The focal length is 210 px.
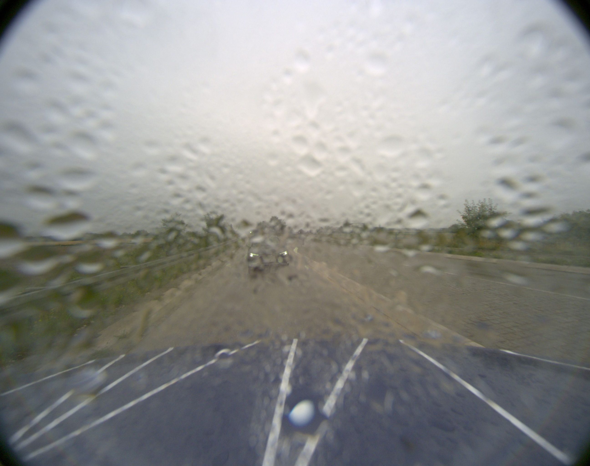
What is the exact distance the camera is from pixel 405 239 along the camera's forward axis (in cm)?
2215

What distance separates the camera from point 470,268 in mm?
10964

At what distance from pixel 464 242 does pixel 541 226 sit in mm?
5707

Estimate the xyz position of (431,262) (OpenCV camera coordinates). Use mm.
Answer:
(8518, 1732, 13034)

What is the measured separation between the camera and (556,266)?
25.9ft

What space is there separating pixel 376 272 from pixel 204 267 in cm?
786

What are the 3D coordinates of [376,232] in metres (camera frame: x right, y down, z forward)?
(9.38, -0.36, 24.30)

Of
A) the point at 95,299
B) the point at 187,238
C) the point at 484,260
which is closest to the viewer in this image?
the point at 95,299

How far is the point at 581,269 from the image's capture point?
7.32 metres

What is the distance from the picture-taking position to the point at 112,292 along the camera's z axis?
409 cm

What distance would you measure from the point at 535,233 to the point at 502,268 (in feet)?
32.4

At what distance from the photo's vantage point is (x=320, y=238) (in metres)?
32.1

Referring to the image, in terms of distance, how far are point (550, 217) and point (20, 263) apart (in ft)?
361

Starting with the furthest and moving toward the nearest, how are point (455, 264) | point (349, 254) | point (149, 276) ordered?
point (349, 254) → point (455, 264) → point (149, 276)

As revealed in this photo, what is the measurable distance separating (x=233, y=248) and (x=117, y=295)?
1308 centimetres

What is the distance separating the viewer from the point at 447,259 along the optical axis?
445 inches

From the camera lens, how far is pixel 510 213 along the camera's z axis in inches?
600

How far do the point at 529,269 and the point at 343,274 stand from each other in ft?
25.0

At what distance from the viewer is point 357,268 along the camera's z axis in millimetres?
7874

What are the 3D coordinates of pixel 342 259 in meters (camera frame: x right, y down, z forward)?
(2.34, 1.23, 10.59)

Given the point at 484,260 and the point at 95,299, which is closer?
the point at 95,299

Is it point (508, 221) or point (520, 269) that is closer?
point (520, 269)

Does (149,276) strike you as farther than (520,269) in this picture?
No
